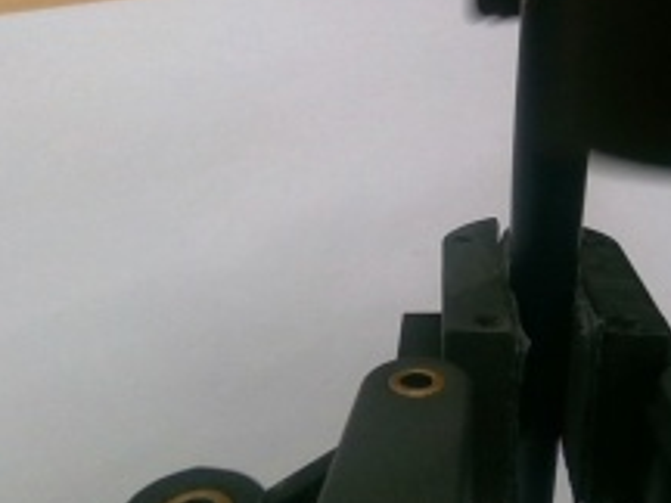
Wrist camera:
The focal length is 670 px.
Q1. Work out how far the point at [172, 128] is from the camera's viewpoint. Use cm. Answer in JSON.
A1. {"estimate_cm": 31.8}

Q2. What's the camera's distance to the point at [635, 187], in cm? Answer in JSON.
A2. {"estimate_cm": 32.3}

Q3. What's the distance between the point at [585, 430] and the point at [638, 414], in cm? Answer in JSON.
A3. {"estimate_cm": 0.7}

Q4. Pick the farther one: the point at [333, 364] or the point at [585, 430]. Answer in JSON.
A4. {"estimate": "point at [333, 364]"}

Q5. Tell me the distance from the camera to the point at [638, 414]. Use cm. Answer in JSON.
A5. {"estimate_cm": 7.6}

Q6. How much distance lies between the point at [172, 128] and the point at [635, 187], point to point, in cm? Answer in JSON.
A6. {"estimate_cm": 22.3}

